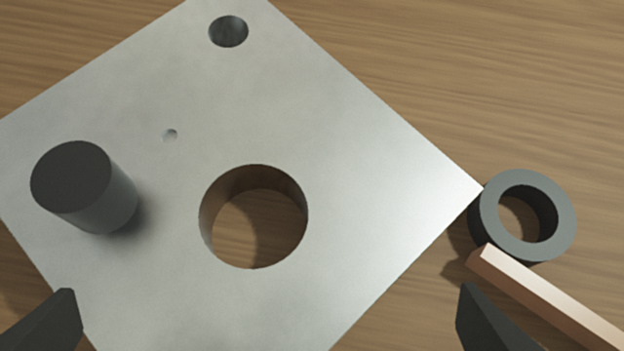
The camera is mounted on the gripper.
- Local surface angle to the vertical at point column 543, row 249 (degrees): 90
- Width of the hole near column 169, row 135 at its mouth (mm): 9
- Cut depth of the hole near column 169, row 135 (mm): 3
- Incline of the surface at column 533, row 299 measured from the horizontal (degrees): 90
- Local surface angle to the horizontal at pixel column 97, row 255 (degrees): 0
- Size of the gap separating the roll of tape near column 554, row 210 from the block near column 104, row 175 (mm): 4
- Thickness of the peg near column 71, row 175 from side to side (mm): 32
